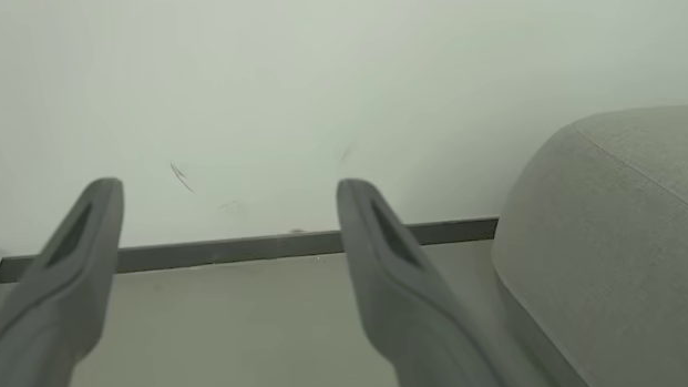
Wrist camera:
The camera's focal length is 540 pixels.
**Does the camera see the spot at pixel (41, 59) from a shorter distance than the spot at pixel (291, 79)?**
Yes.

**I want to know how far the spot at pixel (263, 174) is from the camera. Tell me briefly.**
Close to 88.1 cm.

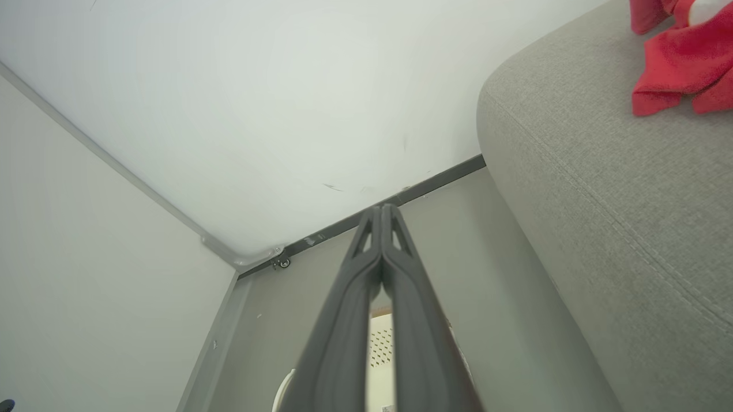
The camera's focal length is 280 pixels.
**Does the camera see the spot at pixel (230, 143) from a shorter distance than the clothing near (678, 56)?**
No.

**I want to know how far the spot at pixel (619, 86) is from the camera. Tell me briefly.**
Close to 27.2 cm.

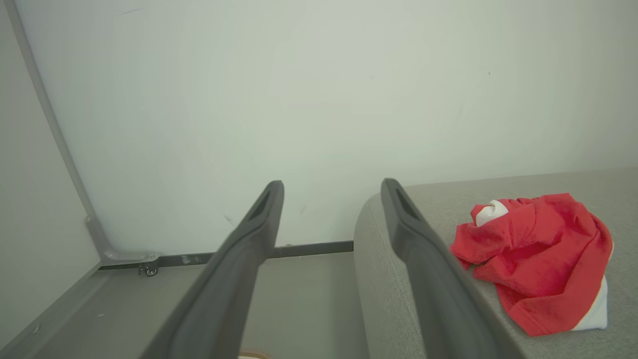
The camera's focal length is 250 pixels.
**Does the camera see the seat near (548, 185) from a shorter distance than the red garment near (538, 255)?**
No.

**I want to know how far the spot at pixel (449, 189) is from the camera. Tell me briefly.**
Close to 56.5 cm.

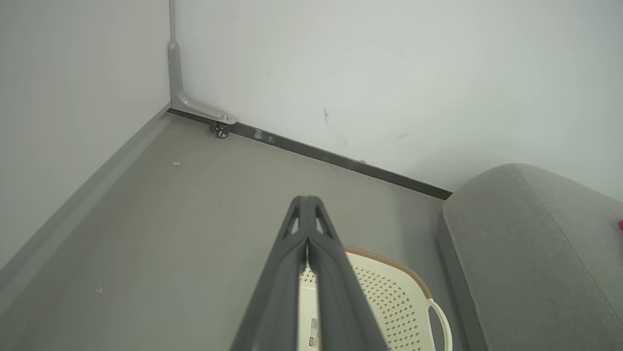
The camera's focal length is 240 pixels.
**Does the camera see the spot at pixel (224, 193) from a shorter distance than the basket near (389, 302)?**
No.

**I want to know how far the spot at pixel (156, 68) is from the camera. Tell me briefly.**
Close to 63.7 cm.

